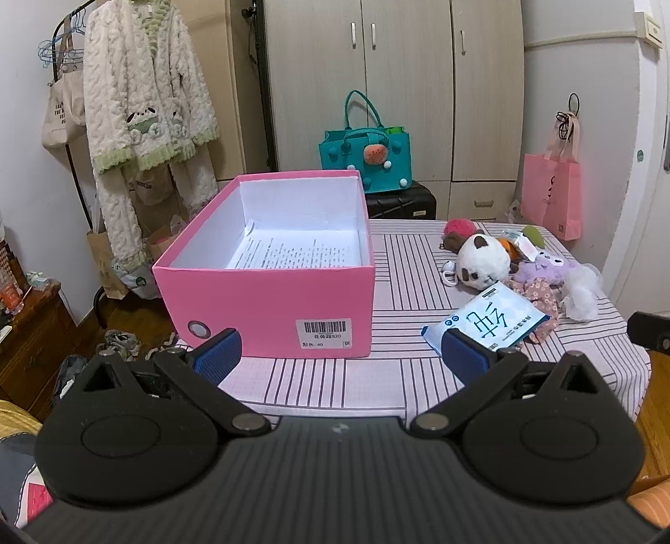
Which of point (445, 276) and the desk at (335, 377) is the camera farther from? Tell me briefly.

Probably point (445, 276).

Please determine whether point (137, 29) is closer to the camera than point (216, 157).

yes

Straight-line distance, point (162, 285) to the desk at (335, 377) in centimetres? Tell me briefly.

Roughly 17.9 centimeters.

